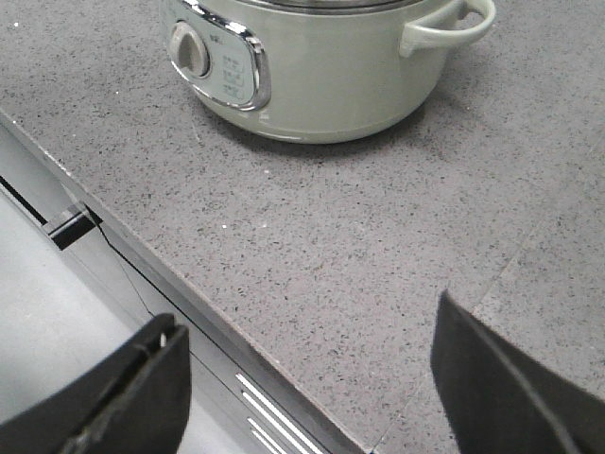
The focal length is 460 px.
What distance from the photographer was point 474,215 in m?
0.37

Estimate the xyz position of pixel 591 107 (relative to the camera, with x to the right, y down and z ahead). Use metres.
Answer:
(0.281, -0.105, 0.453)

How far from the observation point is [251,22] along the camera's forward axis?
0.988ft

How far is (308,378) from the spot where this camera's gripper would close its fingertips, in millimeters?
193

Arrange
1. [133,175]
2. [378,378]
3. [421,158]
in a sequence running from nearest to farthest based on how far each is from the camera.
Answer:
[378,378] < [133,175] < [421,158]

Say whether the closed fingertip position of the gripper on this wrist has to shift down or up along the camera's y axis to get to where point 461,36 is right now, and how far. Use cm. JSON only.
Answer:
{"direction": "up", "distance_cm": 14.8}

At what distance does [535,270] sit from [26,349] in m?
1.17

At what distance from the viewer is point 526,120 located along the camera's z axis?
0.44m

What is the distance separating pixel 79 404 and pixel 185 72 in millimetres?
322

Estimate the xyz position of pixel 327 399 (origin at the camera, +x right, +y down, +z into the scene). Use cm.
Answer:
(1.7, 11.3, 28.9)

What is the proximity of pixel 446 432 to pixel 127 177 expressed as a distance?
0.30 metres

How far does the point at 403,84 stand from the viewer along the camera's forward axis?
354mm

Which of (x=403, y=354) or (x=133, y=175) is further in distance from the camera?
(x=133, y=175)

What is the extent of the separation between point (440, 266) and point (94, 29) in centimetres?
41.6

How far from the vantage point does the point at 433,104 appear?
446mm

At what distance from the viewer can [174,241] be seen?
0.35 meters

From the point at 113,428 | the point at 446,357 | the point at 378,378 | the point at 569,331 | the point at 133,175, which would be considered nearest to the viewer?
the point at 113,428

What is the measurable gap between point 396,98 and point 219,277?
19.1 cm

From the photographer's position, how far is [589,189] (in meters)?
0.39

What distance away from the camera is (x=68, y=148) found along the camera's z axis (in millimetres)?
394

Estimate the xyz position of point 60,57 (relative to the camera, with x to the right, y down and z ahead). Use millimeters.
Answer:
(-234, -155, 460)

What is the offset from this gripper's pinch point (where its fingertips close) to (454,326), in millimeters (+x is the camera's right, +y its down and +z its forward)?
(30, -8, -16)

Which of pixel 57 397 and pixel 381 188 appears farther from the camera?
pixel 381 188

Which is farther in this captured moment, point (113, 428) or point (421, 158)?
point (421, 158)

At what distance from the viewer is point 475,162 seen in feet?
1.33

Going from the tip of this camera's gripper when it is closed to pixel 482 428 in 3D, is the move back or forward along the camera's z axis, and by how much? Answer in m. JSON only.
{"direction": "back", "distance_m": 0.028}
